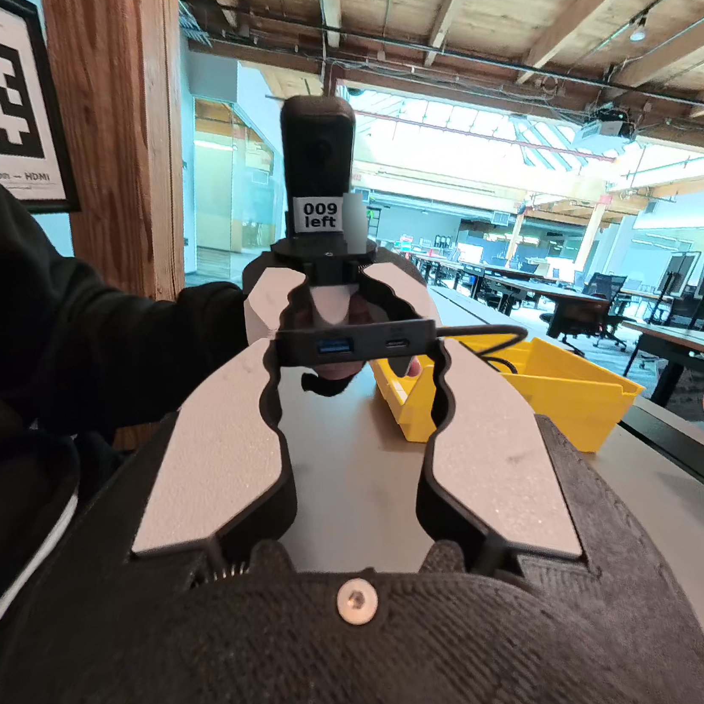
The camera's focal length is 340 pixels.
### In this picture, how far from the camera is the wooden pillar seen at x=111, y=130, in centimetres? Answer in JSON.
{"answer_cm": 70.5}

### Given the switch seen at x=355, y=345 and the point at x=312, y=509, return the one farther from the camera. Answer in JSON.
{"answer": "point at x=312, y=509"}

### Need to know if the point at x=448, y=431 is further from the camera than the point at x=642, y=370. Answer in JSON.
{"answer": false}

### Where along the depth axis is the point at x=432, y=72, counting from the camera, in centimetres? Answer in JSON.
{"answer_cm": 461.2}

### distance camera the point at x=636, y=53
Give it in centimetres. Answer in JSON.
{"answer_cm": 408.6}

### Give me the depth of the point at x=597, y=65. Give it in centimetres. Answer in JSON.
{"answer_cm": 439.0}

